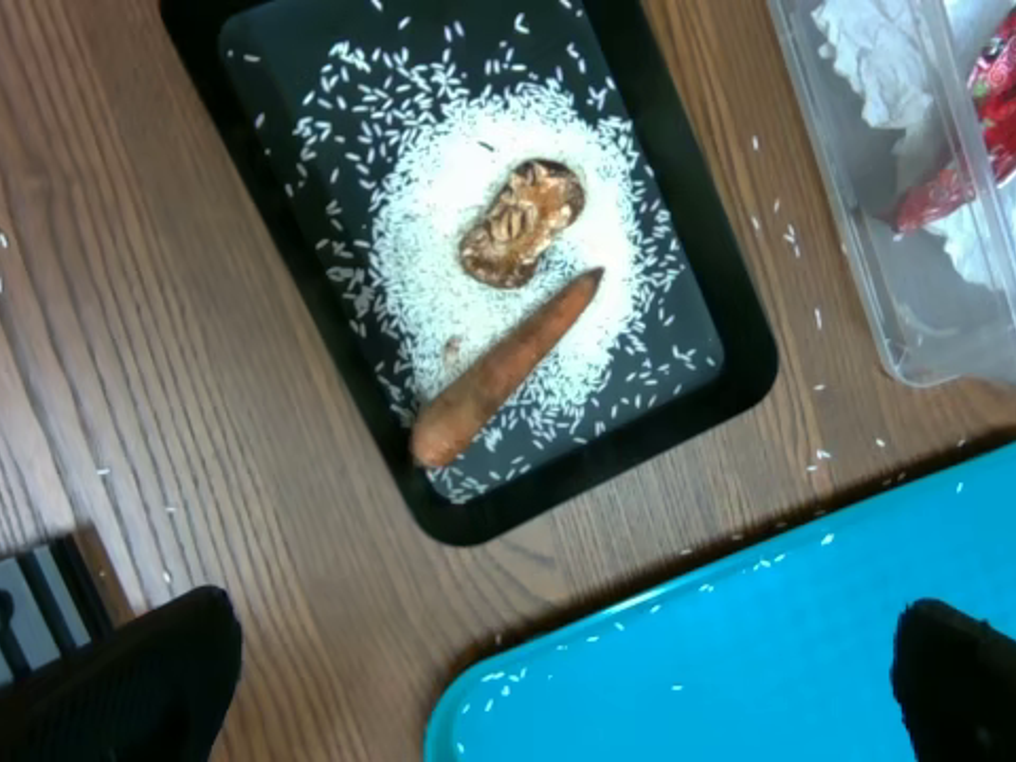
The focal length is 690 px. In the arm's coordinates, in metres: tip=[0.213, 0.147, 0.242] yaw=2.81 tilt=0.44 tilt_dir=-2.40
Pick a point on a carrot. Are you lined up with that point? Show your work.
Carrot: at (466, 405)
Going straight down, the gripper lands at: (459, 420)
Error right in the image ≈ 0.004 m
Error up in the image ≈ 0.007 m
Image right, in the arm's axes = (cos(yaw), sin(yaw)) = (cos(2.81), sin(2.81)) = (-0.946, 0.326)
Image up, in the arm's axes = (-sin(yaw), cos(yaw)) = (-0.326, -0.946)
Move = error right * image right + error up * image up = 0.004 * (-0.946, 0.326) + 0.007 * (-0.326, -0.946) = (-0.006, -0.005) m
Goal = tip + move = (0.213, 0.147) + (-0.006, -0.005) = (0.207, 0.142) m
Length of the move = sqrt((-0.006)^2 + (-0.005)^2) = 0.008 m
Lined up (within 0.02 m)? 0.008 < 0.02, so yes
